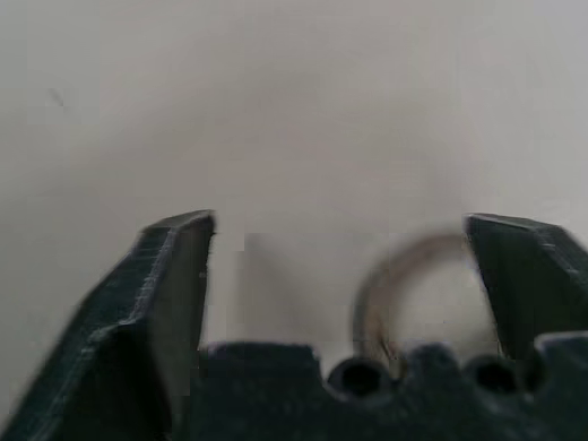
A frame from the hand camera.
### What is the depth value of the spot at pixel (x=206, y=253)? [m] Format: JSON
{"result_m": 0.096}

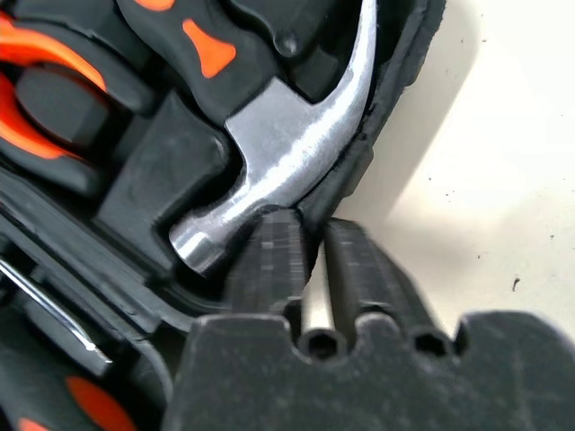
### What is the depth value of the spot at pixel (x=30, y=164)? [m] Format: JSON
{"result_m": 0.101}

